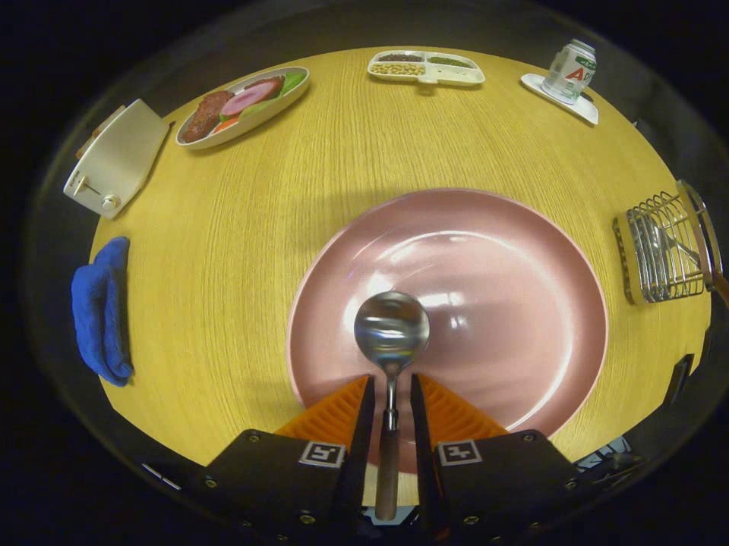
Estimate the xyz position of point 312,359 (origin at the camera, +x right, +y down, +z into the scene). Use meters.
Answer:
(-0.031, 0.057, 0.135)

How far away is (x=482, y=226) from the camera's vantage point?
14.7cm

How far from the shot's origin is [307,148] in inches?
7.95

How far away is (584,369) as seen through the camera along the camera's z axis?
107 mm

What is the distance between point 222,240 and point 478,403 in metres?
0.237

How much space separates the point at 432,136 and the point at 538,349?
8.63 inches

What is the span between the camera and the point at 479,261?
14.7cm

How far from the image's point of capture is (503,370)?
0.126 metres

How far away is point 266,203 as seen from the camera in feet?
0.622

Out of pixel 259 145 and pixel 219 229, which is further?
pixel 259 145

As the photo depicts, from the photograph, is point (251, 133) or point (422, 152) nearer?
point (422, 152)

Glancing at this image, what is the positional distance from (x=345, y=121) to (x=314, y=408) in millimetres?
270

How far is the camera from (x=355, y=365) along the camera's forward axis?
0.458 ft

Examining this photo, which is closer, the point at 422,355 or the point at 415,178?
the point at 422,355

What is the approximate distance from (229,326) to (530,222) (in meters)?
0.228

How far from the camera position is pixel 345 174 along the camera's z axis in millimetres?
187

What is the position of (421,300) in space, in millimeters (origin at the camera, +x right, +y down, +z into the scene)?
(34, 19, 146)
